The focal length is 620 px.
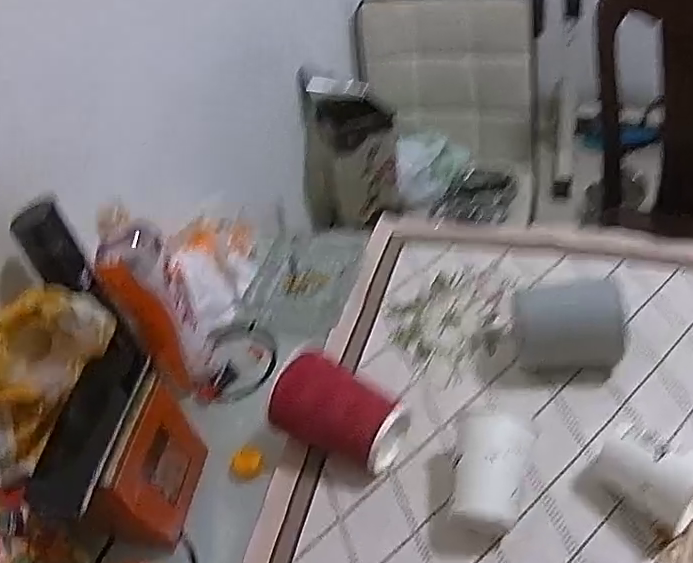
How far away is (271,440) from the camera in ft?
1.977

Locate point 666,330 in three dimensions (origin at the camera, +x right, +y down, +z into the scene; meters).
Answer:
(0.343, 0.042, 0.600)

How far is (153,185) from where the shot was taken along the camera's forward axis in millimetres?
800

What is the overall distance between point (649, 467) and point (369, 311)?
0.367 m

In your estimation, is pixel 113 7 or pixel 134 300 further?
pixel 113 7

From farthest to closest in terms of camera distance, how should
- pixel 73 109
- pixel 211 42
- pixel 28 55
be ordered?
pixel 211 42 > pixel 73 109 > pixel 28 55

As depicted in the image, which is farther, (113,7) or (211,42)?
(211,42)

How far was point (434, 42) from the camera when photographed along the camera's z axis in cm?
136.4

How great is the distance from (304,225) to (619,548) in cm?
94.7

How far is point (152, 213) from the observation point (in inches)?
31.54

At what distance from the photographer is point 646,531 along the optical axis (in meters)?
0.442

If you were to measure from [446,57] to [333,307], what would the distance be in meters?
0.898

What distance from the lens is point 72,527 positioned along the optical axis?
1.754 ft

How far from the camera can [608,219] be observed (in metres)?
1.313

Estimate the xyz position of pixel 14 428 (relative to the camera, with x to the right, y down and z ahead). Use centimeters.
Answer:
(-32.0, 12.0, 51.3)

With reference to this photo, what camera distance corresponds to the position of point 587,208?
1.939m

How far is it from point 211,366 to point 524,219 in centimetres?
81.4

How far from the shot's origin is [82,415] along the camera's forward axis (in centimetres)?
50.7

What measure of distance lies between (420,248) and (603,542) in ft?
1.420

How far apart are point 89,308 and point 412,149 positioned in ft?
3.026

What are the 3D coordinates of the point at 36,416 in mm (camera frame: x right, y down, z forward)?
(-296, 110, 519)

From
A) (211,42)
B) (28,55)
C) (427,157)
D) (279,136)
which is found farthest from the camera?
(427,157)

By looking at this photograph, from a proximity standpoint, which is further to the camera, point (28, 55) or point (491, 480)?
point (28, 55)
